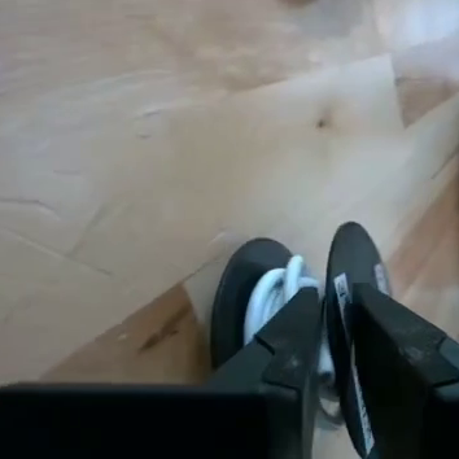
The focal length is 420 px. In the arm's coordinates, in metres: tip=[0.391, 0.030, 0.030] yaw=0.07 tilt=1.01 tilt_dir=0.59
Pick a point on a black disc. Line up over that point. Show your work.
Black disc: at (263, 256)
Going straight down, the gripper lands at: (237, 296)
Offset right in the image: about 0.014 m
Offset up in the image: about 0.013 m
Image right, in the arm's axes = (cos(yaw), sin(yaw)) = (cos(0.07), sin(0.07)) = (0.998, 0.070)
Image up, in the arm's axes = (-sin(yaw), cos(yaw)) = (-0.070, 0.998)
Move = offset right * image right + offset up * image up = 0.014 * (0.998, 0.070) + 0.013 * (-0.070, 0.998) = (0.013, 0.014) m
New position = tip + move = (0.391, 0.030) + (0.013, 0.014) = (0.404, 0.044) m
Distance to move = sqrt(0.013^2 + 0.014^2) = 0.019 m
Lined up before the move (within 0.02 m)? 0.019 < 0.02, so yes
